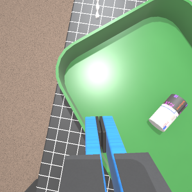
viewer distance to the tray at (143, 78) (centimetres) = 25.9
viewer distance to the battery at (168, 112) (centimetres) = 22.8
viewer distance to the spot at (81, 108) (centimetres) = 25.2
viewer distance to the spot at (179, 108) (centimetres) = 22.9
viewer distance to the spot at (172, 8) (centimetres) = 24.8
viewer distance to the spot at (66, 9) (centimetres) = 113.5
